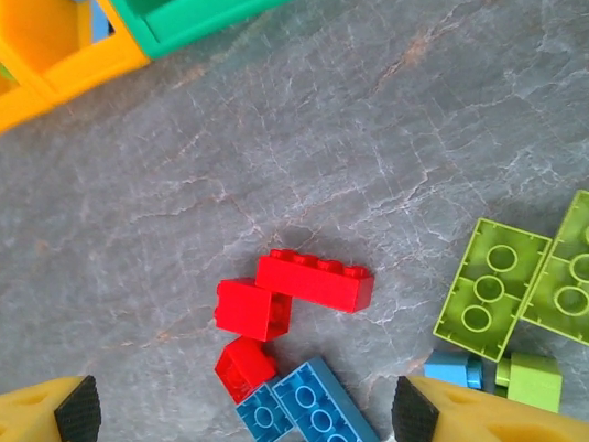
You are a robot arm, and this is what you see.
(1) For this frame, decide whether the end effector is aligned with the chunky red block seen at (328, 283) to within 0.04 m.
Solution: no
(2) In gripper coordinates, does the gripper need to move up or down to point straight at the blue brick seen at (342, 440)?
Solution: In the end effector's frame, pointing straight at the blue brick seen at (342, 440) requires the gripper to move down.
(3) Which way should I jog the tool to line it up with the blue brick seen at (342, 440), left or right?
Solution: My answer: right.
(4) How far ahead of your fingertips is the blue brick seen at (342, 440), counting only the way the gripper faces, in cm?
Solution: I'd say 10.6 cm.
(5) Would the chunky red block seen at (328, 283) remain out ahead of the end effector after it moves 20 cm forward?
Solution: no
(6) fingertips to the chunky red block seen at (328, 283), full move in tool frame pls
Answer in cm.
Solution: It's 4.7 cm right, 5.9 cm down and 13.7 cm forward.
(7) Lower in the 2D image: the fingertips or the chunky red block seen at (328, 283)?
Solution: The fingertips are lower in the 2D image.
